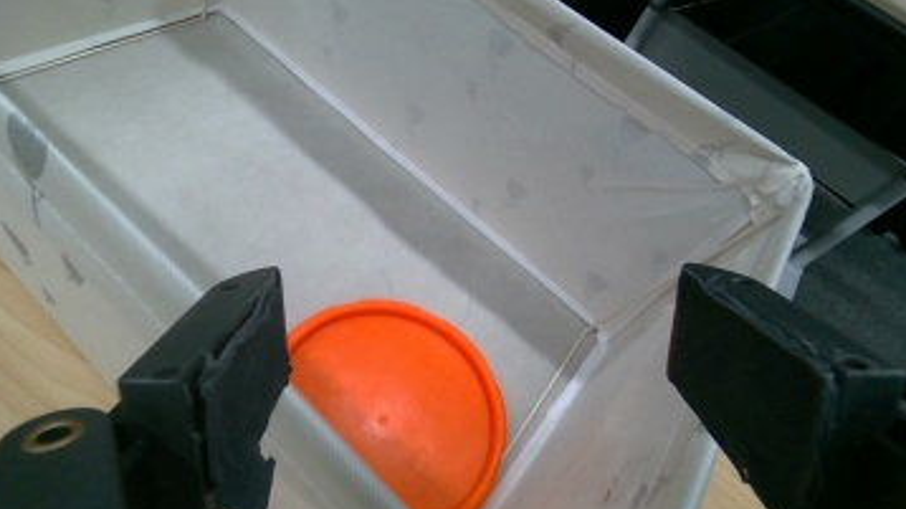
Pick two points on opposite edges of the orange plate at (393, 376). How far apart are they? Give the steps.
Physical size ≈ 14.1 cm
Opposite edges: (331, 309), (494, 483)
Size in the image = √((494 − 331)² + (483 − 309)²) = 238 px
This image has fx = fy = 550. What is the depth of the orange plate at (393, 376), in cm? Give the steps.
Depth = focal length × physical size ÷ size in the image = 550 × 14.1 ÷ 238 = 32.6 cm
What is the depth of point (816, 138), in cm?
150.5
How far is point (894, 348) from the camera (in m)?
1.650
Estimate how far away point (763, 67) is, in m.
1.526
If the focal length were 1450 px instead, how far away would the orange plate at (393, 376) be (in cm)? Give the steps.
Depth = focal length × physical size ÷ size in the image = 1450 × 14.1 ÷ 238 = 85.9 cm
